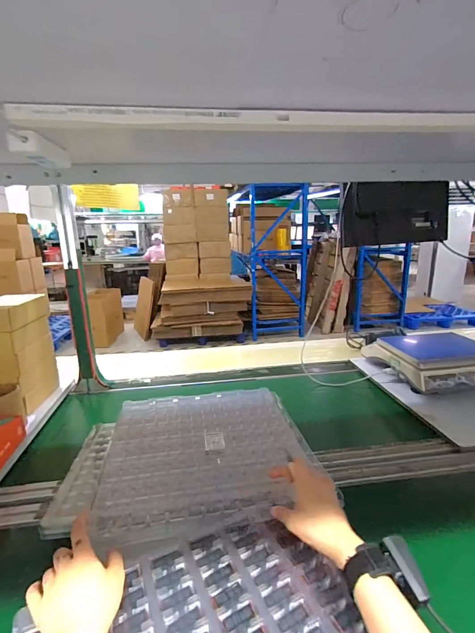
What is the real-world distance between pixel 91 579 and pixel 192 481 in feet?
0.711

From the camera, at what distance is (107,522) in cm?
49.5

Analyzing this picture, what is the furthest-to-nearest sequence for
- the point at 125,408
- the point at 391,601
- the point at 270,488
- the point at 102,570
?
1. the point at 125,408
2. the point at 270,488
3. the point at 102,570
4. the point at 391,601

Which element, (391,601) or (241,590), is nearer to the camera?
(391,601)

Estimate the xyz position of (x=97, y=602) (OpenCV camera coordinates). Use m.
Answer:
(-0.159, 0.325, 0.377)

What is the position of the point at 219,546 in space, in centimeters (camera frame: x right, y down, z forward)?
(-2.5, 32.8, 47.3)

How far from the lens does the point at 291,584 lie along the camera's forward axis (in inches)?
16.78

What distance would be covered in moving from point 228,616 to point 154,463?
11.53 inches

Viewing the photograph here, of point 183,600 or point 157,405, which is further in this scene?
point 157,405

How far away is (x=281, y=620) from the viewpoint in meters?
0.385

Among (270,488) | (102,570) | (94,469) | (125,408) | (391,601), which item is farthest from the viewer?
(125,408)

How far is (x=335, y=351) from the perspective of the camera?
1.530 m

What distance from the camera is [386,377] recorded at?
1.070m

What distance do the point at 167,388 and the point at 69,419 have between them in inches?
12.22

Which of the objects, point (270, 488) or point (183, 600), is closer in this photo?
point (183, 600)

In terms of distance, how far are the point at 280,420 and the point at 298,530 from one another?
349mm

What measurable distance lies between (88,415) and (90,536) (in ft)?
2.201

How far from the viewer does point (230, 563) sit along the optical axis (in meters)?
0.447

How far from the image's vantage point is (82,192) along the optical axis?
35.91 inches

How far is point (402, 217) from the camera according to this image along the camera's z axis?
1.148m

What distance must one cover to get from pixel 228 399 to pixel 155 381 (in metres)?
0.394

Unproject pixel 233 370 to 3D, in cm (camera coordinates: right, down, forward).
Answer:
(-1.4, 19.9, 121.3)

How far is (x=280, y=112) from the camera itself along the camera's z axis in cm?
52.2
